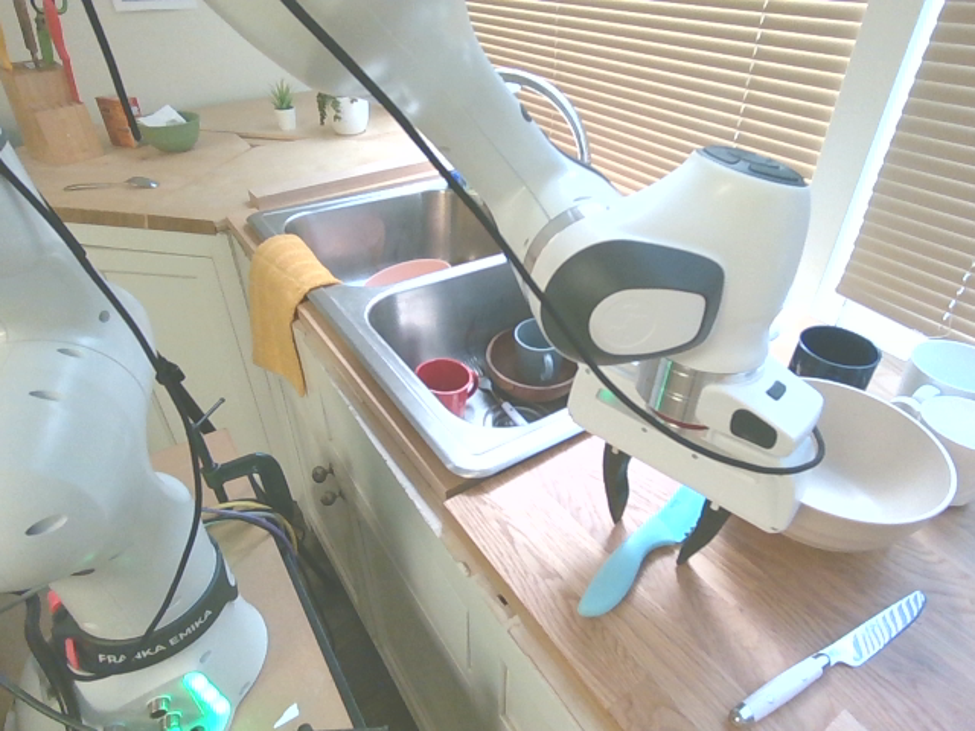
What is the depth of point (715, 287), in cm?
35.1
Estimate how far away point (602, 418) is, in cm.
51.8
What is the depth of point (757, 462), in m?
0.431
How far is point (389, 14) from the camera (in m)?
0.255
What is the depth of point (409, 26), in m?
0.267
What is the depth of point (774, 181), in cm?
33.8
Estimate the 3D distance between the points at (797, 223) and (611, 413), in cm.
21.3
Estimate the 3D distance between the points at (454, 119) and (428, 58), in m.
0.075
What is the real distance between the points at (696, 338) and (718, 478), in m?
0.144
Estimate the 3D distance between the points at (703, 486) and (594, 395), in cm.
11.1
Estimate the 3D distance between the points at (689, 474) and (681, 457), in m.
0.015
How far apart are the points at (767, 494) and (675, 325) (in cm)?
16.5
